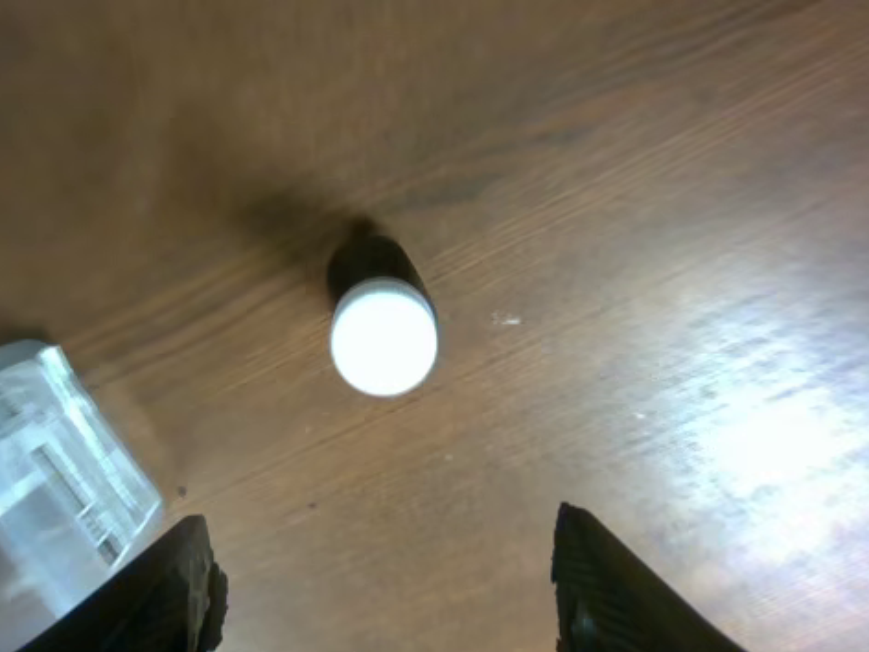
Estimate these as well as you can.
Question: What does the arm have to do, in the gripper's frame, to bring its fingertips to the white cap at pixel (x=383, y=321), in m?
Answer: right by 0.01 m; up by 0.00 m; forward by 0.08 m

